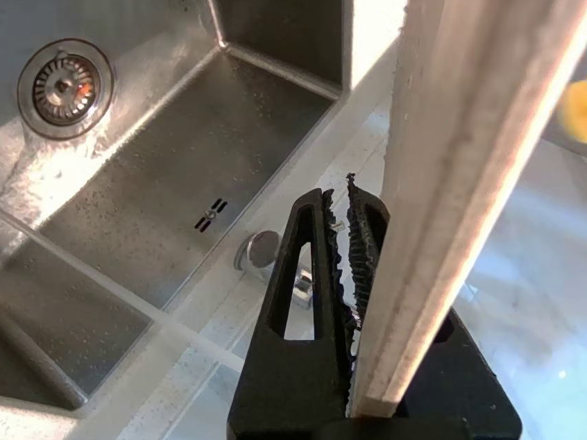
width of the drain located at (64,89) in scene:
10.7 centimetres
